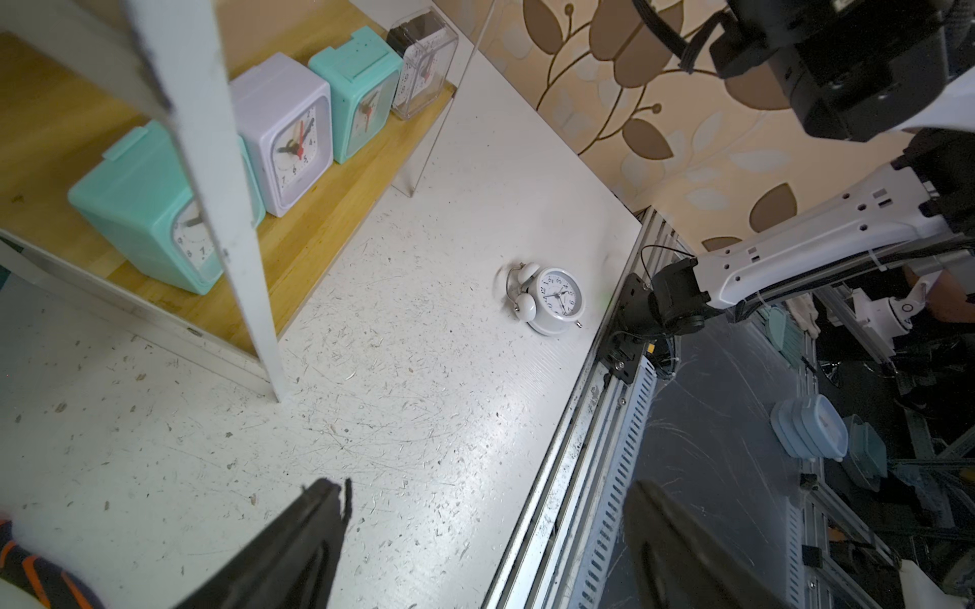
Depth-wise, along the approach, the teal clock seen at (133, 197) lies in front of the fingers by 75 millimeters.
In the photo, the teal clock seen at (133, 197) is found to the left of the gripper.
